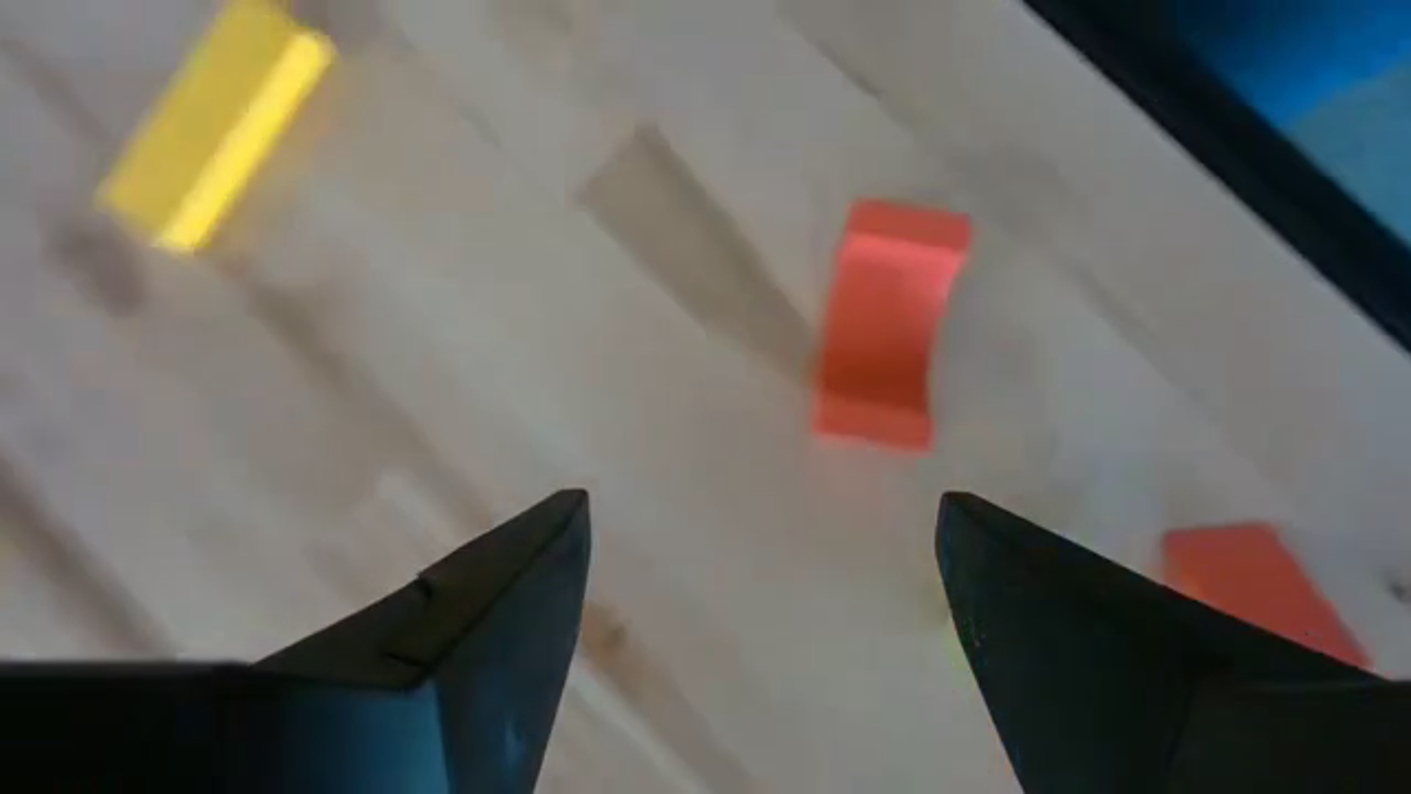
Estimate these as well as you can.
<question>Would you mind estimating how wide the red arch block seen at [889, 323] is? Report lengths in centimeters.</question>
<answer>3.2 cm</answer>
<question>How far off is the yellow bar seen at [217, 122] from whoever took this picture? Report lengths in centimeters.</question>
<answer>20.5 cm</answer>
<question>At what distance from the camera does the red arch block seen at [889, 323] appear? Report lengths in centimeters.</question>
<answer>19.7 cm</answer>
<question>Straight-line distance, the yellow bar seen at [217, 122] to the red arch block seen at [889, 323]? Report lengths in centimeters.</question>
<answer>20.2 cm</answer>
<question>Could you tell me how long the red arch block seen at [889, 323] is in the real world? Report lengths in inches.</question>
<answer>2.5 in</answer>
